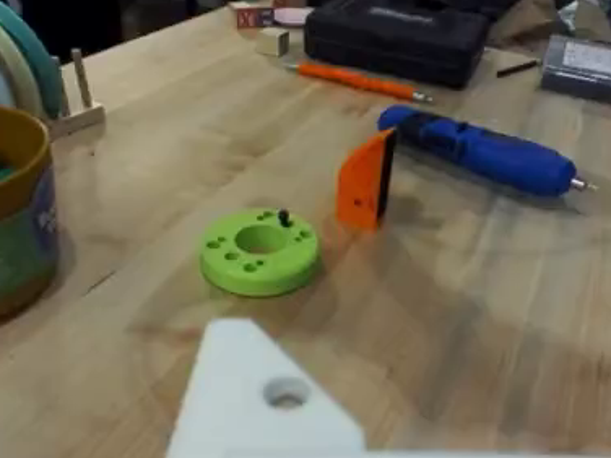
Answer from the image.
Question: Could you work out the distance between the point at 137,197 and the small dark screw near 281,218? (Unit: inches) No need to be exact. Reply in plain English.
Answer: distance from the point at 137,197 to the small dark screw near 281,218 is roughly 6 in

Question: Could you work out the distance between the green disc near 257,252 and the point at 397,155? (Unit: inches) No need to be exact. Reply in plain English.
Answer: distance from the green disc near 257,252 to the point at 397,155 is roughly 9 in

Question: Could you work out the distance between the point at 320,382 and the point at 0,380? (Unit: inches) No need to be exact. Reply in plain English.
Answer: distance from the point at 320,382 to the point at 0,380 is roughly 7 in

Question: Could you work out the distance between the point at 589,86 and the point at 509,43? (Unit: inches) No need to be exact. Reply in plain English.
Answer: distance from the point at 589,86 to the point at 509,43 is roughly 11 in

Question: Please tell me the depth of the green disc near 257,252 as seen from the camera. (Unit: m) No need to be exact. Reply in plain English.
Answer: The distance between the lens and the green disc near 257,252 is 0.46 m.

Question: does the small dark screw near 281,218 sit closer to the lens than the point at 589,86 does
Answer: yes

